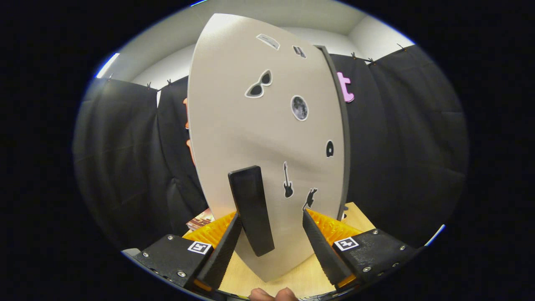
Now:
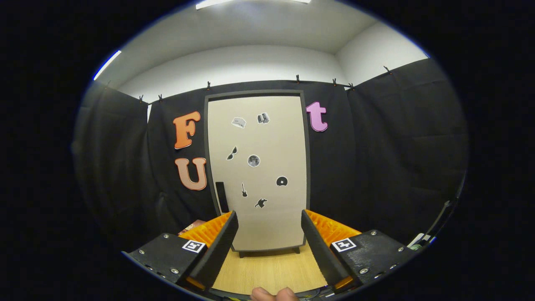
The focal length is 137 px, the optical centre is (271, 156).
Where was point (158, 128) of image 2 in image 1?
[169, 111]
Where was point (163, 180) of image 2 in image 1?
[174, 167]
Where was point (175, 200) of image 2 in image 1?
[188, 189]
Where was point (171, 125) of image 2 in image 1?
[181, 105]
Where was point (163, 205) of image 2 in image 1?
[174, 194]
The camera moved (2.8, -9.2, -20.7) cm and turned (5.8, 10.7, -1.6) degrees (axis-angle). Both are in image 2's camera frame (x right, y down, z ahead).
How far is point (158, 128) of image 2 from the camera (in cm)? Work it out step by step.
In image 1: (169, 111)
Lens distortion: too large to triangulate
Depth by eye ~ 97.6 cm
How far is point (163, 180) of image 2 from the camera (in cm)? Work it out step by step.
In image 1: (174, 167)
Lens distortion: too large to triangulate
Depth by eye ~ 98.4 cm
